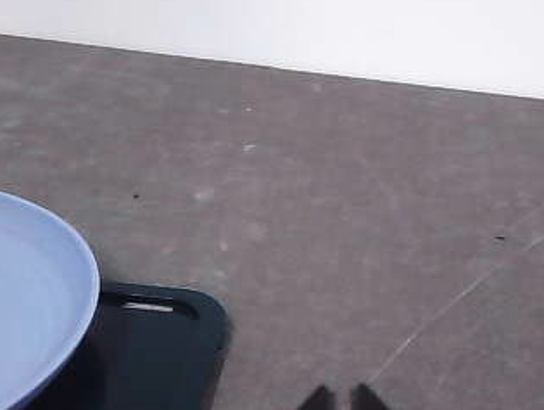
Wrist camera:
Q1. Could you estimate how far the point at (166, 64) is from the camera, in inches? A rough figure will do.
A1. 29 in

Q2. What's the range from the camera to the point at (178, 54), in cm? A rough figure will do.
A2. 75 cm

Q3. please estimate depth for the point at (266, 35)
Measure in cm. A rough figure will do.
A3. 73 cm

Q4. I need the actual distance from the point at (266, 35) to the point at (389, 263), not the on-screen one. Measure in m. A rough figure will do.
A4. 0.36 m

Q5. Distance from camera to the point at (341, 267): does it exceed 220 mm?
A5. yes

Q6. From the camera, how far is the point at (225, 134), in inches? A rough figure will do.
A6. 23 in

